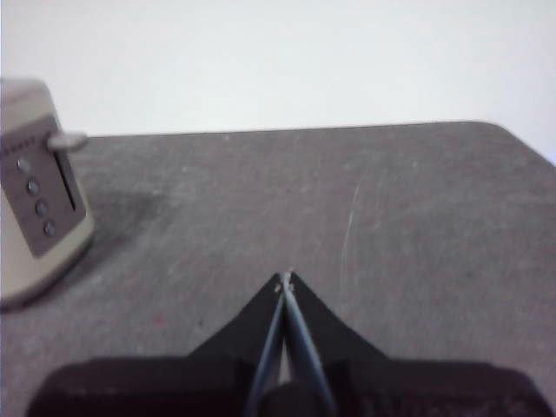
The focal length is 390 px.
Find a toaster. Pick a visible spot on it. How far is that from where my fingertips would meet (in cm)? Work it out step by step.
Where the fingertips would meet: at (288, 301), depth ≈ 12.3 cm
Toaster: at (45, 212), depth ≈ 34.9 cm
Ahead = object depth − fingertip depth = 34.9 − 12.3 = 22.6 cm
Right of the fingertips ≈ -21.3 cm
Down from the fingertips ≈ -2.5 cm
Total distance = √(ahead² + right² + down²) = √(22.6² + (-21.3)² + (-2.5)²) = 31.2 cm
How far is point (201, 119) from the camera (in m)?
0.79
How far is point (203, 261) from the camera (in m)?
0.40
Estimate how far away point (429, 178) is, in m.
0.54
